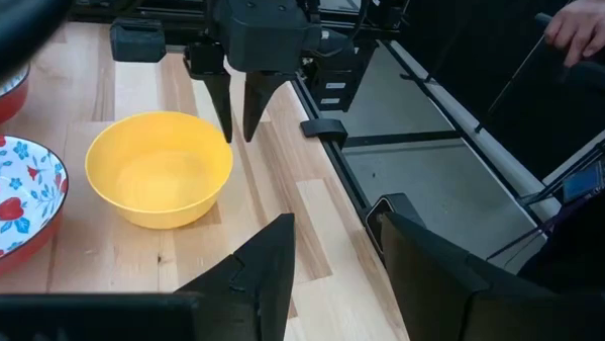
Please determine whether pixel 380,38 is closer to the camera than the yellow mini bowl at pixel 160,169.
no
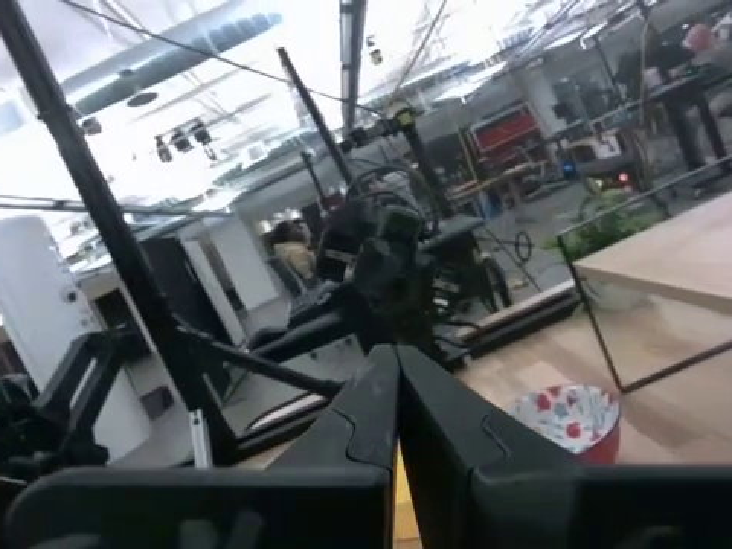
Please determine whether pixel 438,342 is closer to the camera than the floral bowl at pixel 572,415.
no
